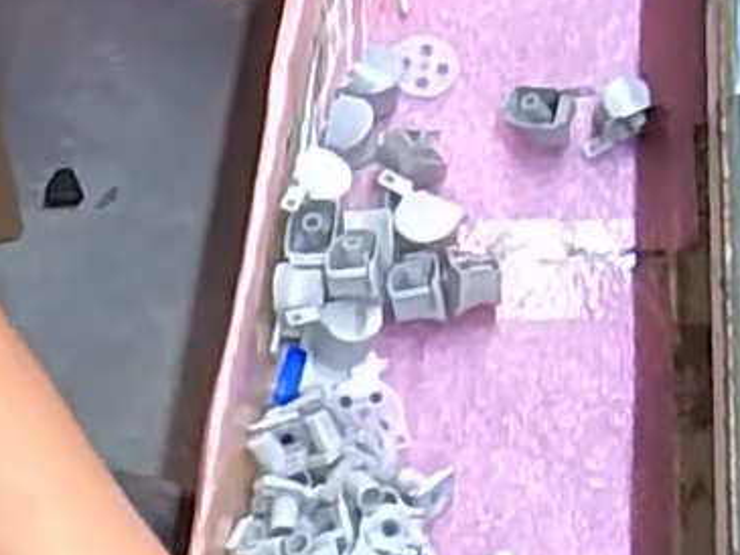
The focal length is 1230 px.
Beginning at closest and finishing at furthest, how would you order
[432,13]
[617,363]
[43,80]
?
1. [617,363]
2. [432,13]
3. [43,80]

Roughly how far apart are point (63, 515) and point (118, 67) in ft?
3.610

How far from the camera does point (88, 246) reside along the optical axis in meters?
1.226

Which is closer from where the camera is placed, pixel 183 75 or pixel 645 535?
pixel 645 535

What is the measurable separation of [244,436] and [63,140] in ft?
3.006

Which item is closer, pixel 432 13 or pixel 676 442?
pixel 676 442

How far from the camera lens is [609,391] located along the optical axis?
17.71 inches

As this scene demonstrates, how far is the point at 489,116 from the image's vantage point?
50.7 centimetres

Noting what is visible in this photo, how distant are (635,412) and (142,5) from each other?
1.027 meters

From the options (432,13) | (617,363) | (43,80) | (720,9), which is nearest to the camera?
(720,9)

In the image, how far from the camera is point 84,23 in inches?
53.08

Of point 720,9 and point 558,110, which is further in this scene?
point 558,110

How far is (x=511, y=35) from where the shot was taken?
1.718 feet

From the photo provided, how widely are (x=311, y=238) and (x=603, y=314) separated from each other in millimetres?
114

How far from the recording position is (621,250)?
48.3cm

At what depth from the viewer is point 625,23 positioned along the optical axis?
1.724 ft

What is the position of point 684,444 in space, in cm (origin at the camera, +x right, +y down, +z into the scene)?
(11.3, 6.0, 44.5)

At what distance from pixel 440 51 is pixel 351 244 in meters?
0.117

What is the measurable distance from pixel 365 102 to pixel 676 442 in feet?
0.580

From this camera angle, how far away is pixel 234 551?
1.298 ft

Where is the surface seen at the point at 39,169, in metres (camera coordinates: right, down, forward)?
(-0.343, -0.113, 1.262)

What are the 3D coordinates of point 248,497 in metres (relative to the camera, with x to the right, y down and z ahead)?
(-0.041, 0.075, 0.417)

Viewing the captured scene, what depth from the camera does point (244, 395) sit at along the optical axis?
43.7 cm
